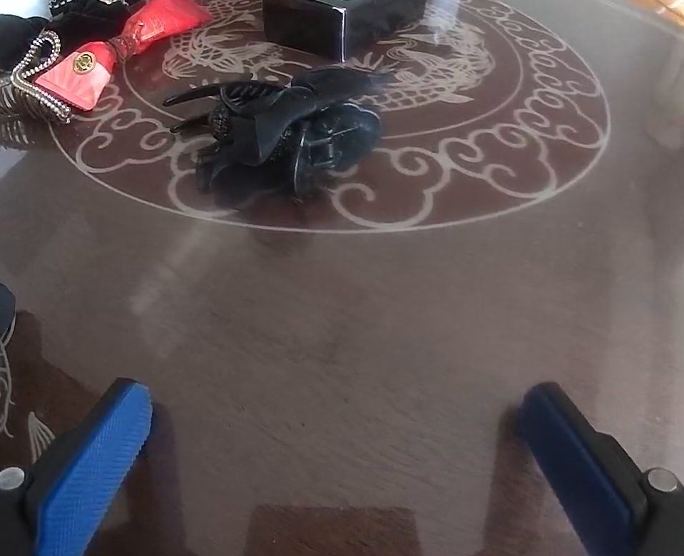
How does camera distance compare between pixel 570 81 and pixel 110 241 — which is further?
pixel 570 81

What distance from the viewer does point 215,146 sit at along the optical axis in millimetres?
176

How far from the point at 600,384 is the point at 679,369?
0.126ft

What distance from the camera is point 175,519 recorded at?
97 millimetres

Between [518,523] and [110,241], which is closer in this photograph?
[518,523]

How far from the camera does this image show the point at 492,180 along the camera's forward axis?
0.17 m

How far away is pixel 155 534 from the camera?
94mm

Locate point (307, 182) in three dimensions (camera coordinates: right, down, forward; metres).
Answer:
(-0.012, -0.034, 0.153)

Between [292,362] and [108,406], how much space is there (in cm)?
5.3

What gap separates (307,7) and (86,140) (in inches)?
5.33

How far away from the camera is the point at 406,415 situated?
11.6 centimetres

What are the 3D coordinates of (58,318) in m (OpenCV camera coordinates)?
(-0.097, 0.015, 0.128)

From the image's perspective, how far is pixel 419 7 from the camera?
0.26 meters

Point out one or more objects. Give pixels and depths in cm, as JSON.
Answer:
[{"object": "black flower hair clip", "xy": [284, 132], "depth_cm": 13.9}]

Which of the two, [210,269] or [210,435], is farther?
[210,269]

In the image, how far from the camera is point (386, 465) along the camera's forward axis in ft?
0.35

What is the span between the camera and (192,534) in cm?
9.5

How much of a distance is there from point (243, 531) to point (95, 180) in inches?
5.99
